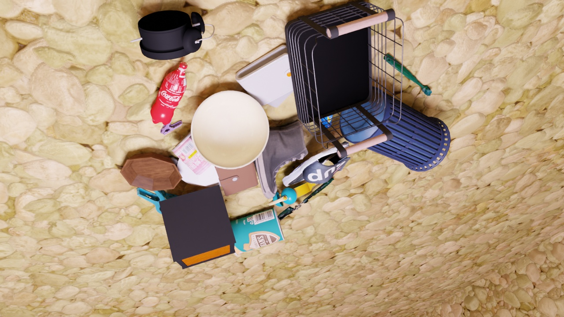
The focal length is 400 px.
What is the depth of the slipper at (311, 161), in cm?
95.7
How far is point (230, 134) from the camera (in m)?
0.768
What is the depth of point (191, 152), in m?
0.806
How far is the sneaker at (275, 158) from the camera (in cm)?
94.8
